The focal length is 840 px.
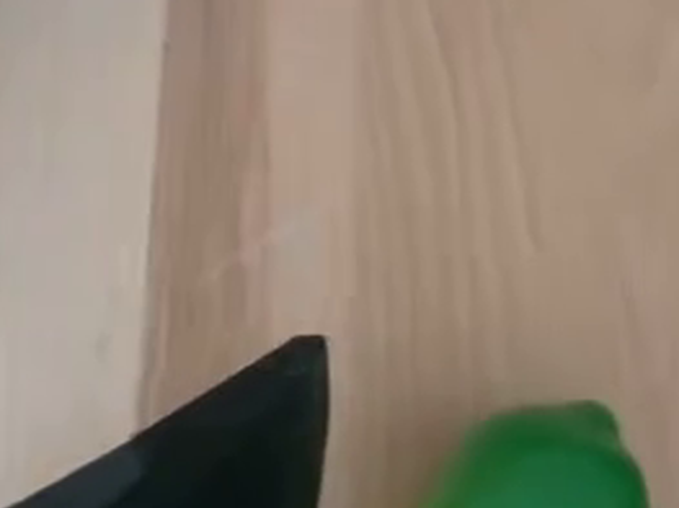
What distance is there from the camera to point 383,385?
196 mm

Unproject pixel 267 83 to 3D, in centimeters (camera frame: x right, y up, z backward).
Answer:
(-1.7, 4.1, -20.4)

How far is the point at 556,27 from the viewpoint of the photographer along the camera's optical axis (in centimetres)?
21.7

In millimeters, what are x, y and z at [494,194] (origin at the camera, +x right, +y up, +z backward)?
(39, 15, -207)

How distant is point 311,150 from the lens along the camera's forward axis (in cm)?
20.3

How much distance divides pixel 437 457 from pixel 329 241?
0.06 meters

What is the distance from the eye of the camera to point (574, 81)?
215mm

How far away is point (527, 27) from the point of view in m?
0.22

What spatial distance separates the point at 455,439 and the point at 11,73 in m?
0.13

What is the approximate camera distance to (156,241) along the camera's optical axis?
195mm

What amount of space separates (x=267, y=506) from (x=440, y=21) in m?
0.16

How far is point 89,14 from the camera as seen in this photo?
0.20m

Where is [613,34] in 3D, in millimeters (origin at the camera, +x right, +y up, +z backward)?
(75, 60, -219)

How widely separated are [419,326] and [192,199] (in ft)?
0.20

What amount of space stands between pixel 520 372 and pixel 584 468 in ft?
0.15

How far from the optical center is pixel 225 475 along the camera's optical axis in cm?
7.4

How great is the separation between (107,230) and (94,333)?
0.075ft

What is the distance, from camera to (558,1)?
0.717ft
